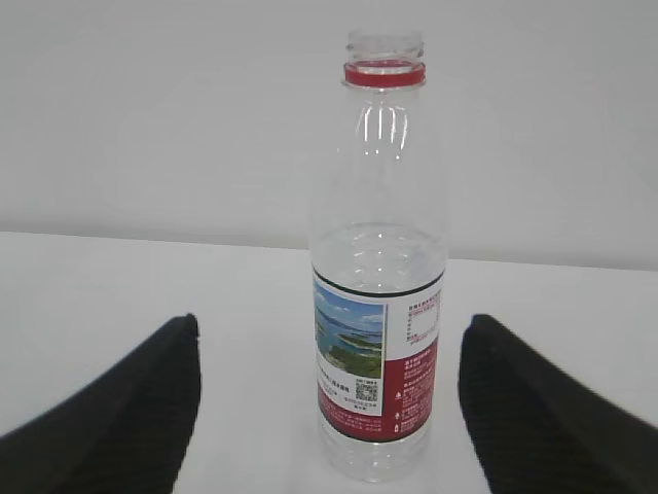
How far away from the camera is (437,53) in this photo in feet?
1.35

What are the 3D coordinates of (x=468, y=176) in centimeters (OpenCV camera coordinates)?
(12.4, -4.7, 45.7)

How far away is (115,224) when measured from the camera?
54.1 cm

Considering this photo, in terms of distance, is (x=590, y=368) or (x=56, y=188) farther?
(x=56, y=188)

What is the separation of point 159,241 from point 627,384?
41.6cm

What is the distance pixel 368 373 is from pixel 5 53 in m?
0.45

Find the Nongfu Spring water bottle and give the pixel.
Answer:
(380, 309)

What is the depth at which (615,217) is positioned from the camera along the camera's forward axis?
1.497ft

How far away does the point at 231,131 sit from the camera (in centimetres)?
47.1

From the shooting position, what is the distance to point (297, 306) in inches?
16.20

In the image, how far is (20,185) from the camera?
53.4 centimetres

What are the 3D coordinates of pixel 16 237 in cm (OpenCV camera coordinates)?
(-32.3, 0.9, 52.3)

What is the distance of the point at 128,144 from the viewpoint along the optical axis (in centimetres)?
49.3

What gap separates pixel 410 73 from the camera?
0.606 feet

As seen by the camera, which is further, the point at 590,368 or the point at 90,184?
the point at 90,184

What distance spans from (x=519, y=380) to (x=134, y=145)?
0.47 metres

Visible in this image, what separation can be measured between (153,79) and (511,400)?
0.45 metres
